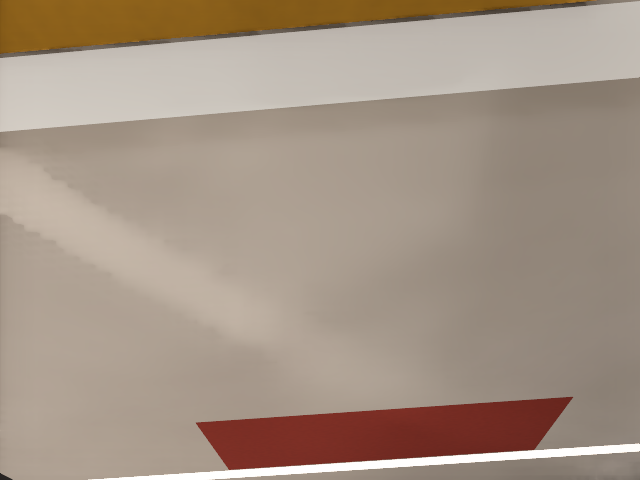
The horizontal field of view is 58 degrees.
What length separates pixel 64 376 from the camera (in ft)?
1.16

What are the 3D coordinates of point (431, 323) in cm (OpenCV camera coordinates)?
(6.2, 4.6, 31.9)

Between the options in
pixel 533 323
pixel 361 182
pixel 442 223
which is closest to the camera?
pixel 361 182

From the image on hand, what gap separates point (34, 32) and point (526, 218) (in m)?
0.19

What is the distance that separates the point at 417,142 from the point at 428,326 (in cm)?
14.3

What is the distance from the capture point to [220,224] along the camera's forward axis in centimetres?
24.1

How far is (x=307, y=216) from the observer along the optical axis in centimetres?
23.9

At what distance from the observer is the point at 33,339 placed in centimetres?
31.3

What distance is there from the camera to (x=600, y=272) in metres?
0.28

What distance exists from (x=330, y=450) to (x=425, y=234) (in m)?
0.30

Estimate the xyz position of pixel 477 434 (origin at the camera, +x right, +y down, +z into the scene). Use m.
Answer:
(0.130, 0.160, 0.476)

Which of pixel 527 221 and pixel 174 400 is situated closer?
pixel 527 221

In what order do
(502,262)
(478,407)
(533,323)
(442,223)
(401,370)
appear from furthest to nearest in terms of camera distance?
(478,407)
(401,370)
(533,323)
(502,262)
(442,223)

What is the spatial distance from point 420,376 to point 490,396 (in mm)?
69

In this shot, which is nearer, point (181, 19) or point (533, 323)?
point (181, 19)

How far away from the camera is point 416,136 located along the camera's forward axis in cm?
20.6

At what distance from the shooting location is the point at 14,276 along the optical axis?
0.27 metres

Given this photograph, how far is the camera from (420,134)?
0.674ft

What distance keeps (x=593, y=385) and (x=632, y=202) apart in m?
0.21

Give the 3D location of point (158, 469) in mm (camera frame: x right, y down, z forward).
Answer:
(-144, 205, 516)

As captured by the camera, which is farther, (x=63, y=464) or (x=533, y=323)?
(x=63, y=464)

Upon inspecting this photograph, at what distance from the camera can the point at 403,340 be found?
13.14 inches

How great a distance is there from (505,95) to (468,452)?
0.41m
